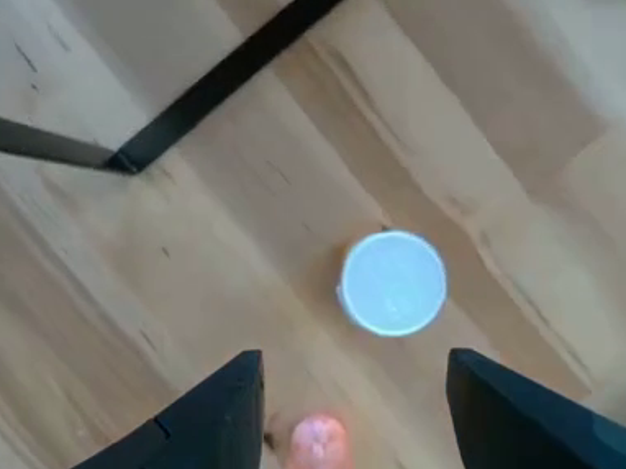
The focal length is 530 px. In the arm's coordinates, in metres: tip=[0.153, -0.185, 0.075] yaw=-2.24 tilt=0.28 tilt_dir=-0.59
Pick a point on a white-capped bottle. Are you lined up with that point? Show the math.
White-capped bottle: pixel (394, 286)
Going straight down, the gripper lands at: (347, 310)
Error right in the image: about 0.010 m
Error up in the image: about 0.015 m
Image right, in the arm's axes = (cos(yaw), sin(yaw)) = (cos(-2.24), sin(-2.24)) = (-0.620, -0.784)
Image up, in the arm's axes = (-sin(yaw), cos(yaw)) = (0.784, -0.620)
Move = error right * image right + error up * image up = 0.010 * (-0.620, -0.784) + 0.015 * (0.784, -0.620) = (0.006, -0.017) m
Goal = tip + move = (0.153, -0.185) + (0.006, -0.017) = (0.159, -0.202) m
Length of the move = sqrt(0.006^2 + (-0.017)^2) = 0.018 m
Lined up (within 0.02 m)? 0.018 < 0.02, so yes
